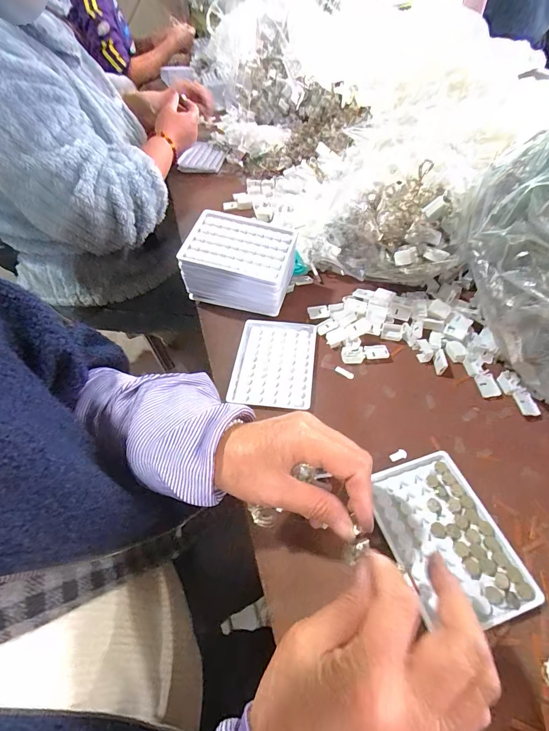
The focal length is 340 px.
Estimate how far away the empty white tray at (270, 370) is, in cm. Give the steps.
Opposite edges: (233, 364), (314, 364)
Physical span ≈ 9.8 cm
Apparent span = 314 - 233 = 81 px
Distance from the camera = focal length · physical span / apparent span = 340 · 9.8 / 81 = 41.1 cm
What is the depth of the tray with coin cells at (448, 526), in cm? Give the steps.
Opposite edges: (412, 460), (493, 628)
Physical span ≈ 15.9 cm
Apparent span = √((493 - 412)² + (628 - 460)²) = 187 px
Distance from the camera = focal length · physical span / apparent span = 340 · 15.9 / 187 = 28.9 cm
